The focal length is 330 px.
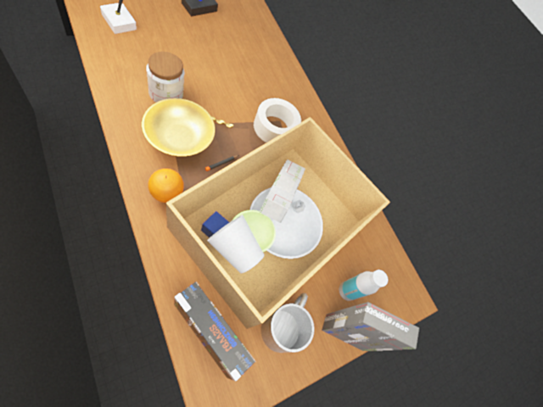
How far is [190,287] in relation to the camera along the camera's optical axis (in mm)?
548

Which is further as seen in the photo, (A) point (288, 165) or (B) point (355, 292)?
(A) point (288, 165)

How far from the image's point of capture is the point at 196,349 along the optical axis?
593mm

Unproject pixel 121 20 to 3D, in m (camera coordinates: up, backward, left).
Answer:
(0.469, -0.837, 0.384)

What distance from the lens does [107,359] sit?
132.3 centimetres

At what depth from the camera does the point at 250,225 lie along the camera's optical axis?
0.66 meters

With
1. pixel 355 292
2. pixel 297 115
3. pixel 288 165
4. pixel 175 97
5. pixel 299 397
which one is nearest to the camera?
pixel 355 292

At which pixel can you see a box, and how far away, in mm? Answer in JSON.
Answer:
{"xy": [213, 331], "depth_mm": 530}

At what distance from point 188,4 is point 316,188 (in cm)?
64.4

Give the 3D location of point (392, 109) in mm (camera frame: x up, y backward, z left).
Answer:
(707, -2459, -911)

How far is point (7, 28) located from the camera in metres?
1.84

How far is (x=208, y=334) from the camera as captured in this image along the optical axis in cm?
52.6

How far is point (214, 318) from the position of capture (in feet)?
1.77

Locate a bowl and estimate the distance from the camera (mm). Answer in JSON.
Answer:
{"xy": [178, 127], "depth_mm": 775}

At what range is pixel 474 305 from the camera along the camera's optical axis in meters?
1.92

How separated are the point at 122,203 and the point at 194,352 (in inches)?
47.54

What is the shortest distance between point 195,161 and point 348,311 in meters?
0.46

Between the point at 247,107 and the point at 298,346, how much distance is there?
592 millimetres

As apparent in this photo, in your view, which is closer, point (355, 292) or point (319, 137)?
point (355, 292)
